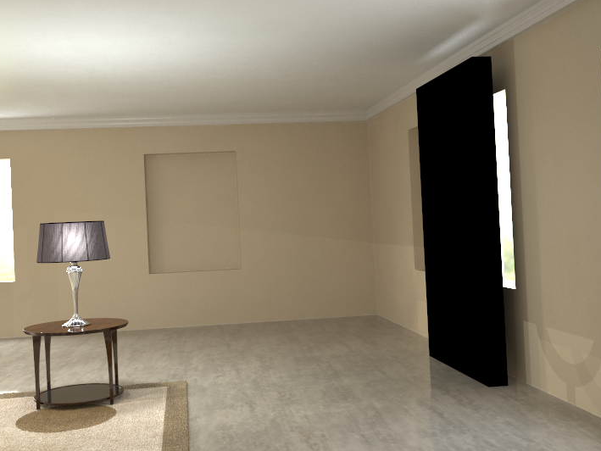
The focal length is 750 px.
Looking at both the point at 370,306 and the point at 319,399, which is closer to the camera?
the point at 319,399

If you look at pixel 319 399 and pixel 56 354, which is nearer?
pixel 319 399

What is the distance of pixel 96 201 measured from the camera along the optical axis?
820 cm

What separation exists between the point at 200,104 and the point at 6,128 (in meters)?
2.20

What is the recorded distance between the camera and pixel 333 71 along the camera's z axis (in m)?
6.29

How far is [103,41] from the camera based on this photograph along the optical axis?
4882mm

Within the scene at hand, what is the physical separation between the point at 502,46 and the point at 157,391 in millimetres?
3297

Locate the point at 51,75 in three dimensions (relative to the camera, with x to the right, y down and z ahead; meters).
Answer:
(-1.98, -1.19, 5.87)

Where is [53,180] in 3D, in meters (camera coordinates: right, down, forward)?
(-2.71, -0.50, 8.12)

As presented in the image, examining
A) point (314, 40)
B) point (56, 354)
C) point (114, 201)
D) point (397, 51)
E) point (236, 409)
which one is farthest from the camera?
point (114, 201)

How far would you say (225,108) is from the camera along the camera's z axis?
799cm

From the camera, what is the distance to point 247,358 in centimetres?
629

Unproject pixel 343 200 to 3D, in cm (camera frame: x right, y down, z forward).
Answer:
(49, -29, 864)

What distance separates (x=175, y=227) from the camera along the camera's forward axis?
8475 millimetres

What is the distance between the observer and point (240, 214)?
845 centimetres

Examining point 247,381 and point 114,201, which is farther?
point 114,201

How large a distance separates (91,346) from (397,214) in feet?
10.8

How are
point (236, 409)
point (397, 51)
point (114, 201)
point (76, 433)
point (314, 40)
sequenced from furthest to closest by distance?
1. point (114, 201)
2. point (397, 51)
3. point (314, 40)
4. point (236, 409)
5. point (76, 433)

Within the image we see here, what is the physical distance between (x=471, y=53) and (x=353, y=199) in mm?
3386

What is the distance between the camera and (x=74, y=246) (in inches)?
186

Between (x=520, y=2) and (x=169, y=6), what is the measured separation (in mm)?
2062

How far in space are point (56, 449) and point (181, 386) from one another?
1.44 meters

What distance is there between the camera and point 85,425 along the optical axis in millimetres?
4320
